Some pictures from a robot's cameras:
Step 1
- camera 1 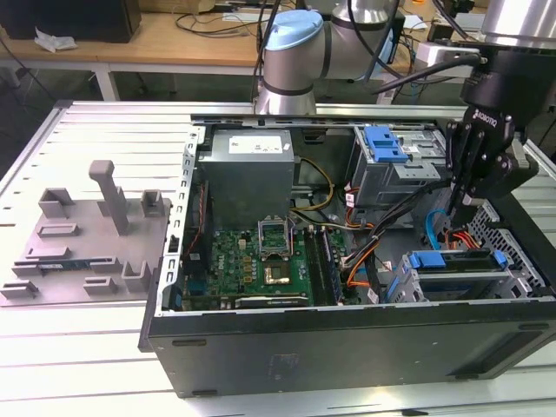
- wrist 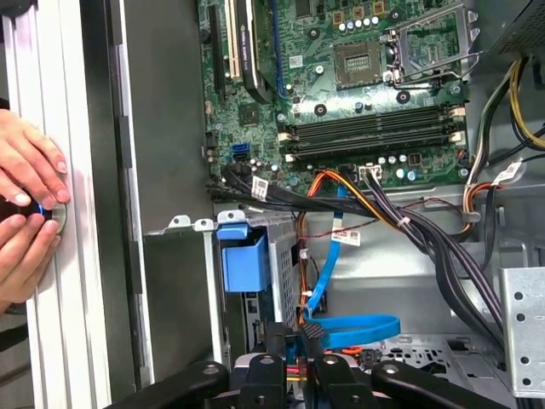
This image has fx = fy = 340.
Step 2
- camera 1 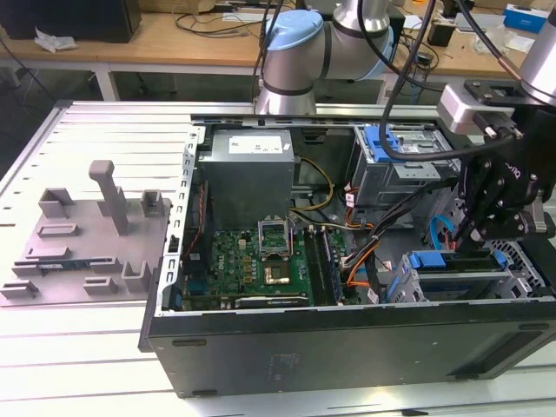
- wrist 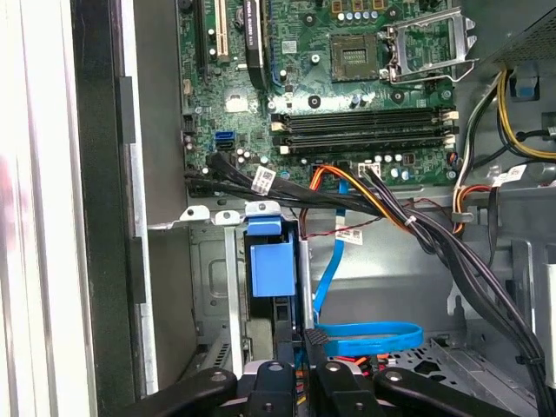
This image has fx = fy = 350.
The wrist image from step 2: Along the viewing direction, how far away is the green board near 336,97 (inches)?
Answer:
12
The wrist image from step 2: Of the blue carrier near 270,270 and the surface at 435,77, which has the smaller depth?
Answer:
blue carrier near 270,270
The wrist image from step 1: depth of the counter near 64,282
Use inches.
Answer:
17
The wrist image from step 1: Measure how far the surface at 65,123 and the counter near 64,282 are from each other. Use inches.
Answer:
8
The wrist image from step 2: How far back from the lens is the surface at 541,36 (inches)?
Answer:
9
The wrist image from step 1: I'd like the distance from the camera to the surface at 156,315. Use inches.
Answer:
9
